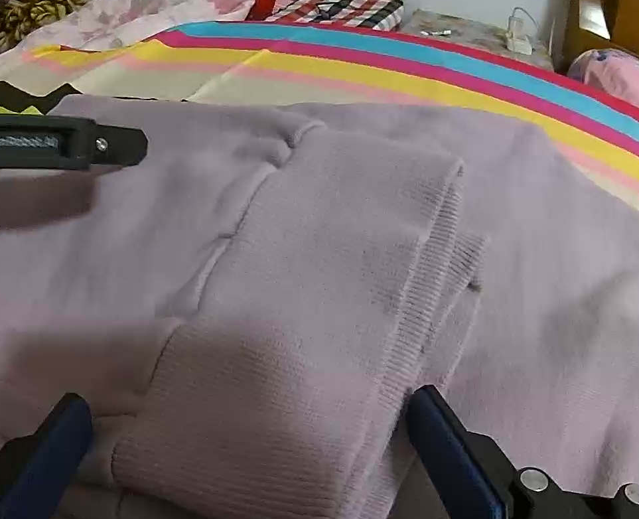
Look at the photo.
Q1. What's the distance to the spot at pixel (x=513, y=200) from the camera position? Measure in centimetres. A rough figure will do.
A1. Close to 19 cm.

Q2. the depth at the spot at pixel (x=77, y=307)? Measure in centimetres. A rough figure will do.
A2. Roughly 13 cm.

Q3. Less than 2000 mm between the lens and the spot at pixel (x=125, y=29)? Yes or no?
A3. Yes.

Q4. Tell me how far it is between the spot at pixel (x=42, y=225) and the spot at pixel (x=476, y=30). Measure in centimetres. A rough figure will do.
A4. Estimated: 139 cm.

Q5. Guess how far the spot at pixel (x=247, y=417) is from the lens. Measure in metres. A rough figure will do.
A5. Around 0.10 m.

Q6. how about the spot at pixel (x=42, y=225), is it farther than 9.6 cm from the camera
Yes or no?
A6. Yes.

